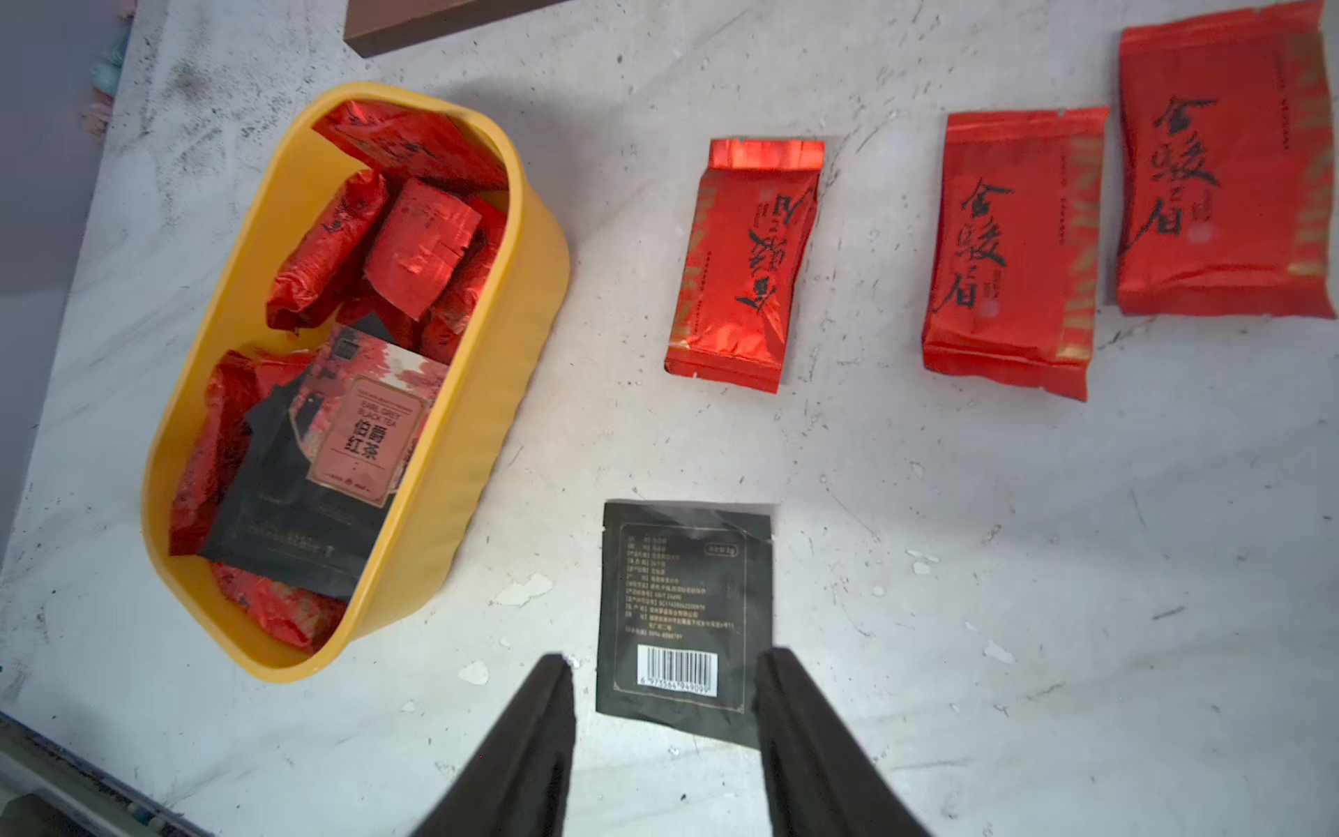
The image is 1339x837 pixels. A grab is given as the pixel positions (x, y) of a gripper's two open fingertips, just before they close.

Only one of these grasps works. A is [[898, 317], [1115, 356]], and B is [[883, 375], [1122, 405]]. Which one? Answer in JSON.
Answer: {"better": "A", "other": "off_balance"}

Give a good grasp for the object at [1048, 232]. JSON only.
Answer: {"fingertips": [[886, 293], [1137, 326]]}

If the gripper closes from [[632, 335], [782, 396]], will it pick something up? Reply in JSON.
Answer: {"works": false, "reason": "off_balance"}

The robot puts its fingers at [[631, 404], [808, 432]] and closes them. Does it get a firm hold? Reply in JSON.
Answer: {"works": false, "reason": "misses"}

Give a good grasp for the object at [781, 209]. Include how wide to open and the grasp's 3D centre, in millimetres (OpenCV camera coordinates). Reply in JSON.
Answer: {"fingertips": [[670, 257], [826, 276]], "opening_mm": 74, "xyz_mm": [39, -62, 220]}

